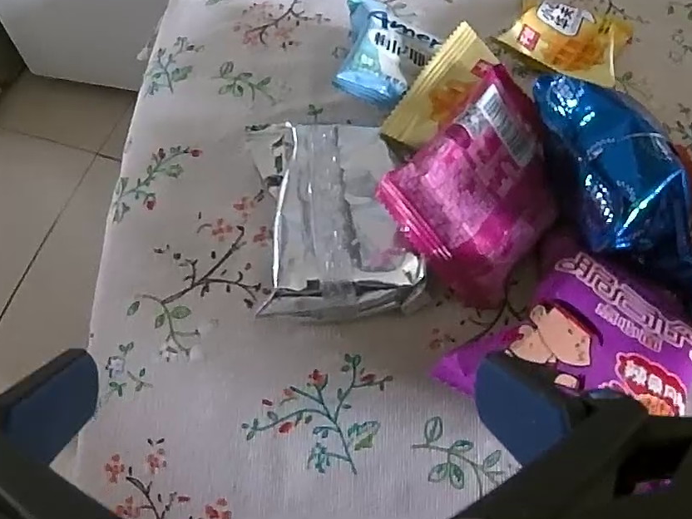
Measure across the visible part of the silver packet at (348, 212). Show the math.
Real size ≈ 8.0 cm
Opposite edges: (339, 319), (357, 126)
Size in pixels = √((357 − 339)² + (319 − 126)²) = 194 px
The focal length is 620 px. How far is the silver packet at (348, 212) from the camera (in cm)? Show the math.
Depth = focal length × real size / size in pixels = 620 × 8.0 / 194 = 25.6 cm
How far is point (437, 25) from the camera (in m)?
0.34
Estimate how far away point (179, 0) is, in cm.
38.2
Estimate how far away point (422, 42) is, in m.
0.29
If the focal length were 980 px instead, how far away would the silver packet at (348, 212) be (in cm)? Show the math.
Depth = focal length × real size / size in pixels = 980 × 8.0 / 194 = 40.4 cm
